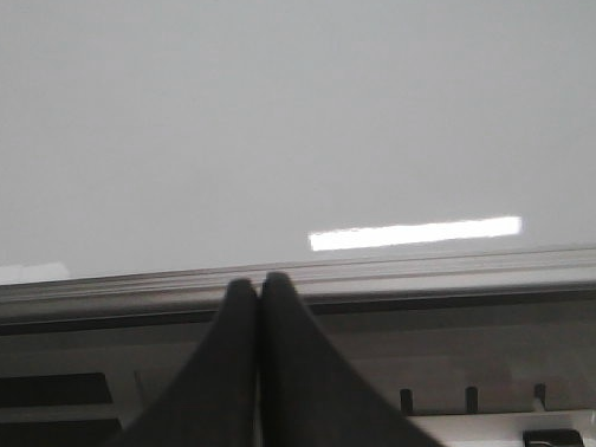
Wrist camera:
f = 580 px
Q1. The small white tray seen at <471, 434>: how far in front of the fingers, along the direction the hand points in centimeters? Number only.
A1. 17.9

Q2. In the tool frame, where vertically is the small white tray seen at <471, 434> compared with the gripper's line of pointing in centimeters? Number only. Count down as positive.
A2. 21.5

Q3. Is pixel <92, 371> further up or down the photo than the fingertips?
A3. down

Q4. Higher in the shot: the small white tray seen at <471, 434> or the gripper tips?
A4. the gripper tips

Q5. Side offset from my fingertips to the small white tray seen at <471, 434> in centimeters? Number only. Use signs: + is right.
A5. 13.2

